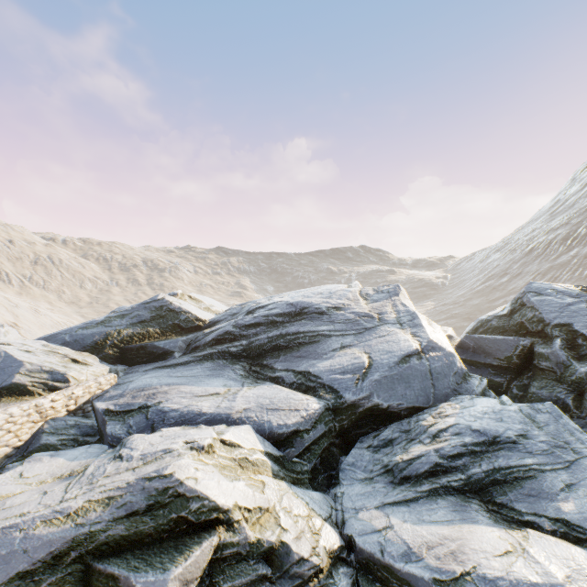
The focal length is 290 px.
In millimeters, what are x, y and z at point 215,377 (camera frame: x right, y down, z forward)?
(-3212, 3478, 12164)

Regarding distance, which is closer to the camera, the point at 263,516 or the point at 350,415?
the point at 263,516

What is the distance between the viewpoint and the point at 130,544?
15.8 feet

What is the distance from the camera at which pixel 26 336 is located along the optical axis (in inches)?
2195

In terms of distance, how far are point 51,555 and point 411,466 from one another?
24.3ft

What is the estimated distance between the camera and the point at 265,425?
26.8ft

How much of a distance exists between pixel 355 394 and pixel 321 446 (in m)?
1.86

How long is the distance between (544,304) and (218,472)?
14.3m

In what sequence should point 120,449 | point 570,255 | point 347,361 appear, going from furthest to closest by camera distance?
point 570,255
point 347,361
point 120,449

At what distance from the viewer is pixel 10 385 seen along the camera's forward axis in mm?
10914

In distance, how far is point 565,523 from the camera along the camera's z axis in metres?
5.49

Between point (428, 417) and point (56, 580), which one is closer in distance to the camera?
point (56, 580)

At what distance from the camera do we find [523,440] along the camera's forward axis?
736 centimetres

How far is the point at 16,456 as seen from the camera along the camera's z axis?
31.0 ft

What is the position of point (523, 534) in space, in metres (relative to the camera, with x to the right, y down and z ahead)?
(4.34, 4.54, 5.54)

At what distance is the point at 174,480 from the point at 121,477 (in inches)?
47.8

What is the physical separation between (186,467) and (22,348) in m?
12.4

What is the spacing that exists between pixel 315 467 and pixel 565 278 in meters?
79.5

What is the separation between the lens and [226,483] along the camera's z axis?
580cm

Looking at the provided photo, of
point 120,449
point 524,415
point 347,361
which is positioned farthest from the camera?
point 347,361

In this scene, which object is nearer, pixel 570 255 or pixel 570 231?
pixel 570 255

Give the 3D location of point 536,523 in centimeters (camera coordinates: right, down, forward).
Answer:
(473, 448, 572)

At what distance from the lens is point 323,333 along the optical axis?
44.3 feet
